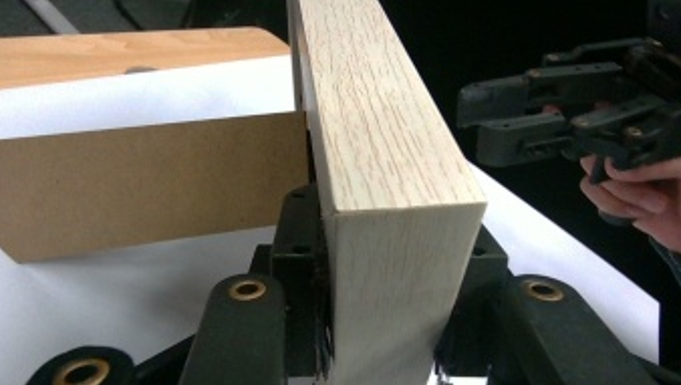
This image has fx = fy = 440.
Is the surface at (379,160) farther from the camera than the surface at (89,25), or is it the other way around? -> the surface at (89,25)
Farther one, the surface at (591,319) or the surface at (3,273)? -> the surface at (3,273)
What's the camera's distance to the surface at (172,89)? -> 0.387 metres
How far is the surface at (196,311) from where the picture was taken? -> 0.238 metres
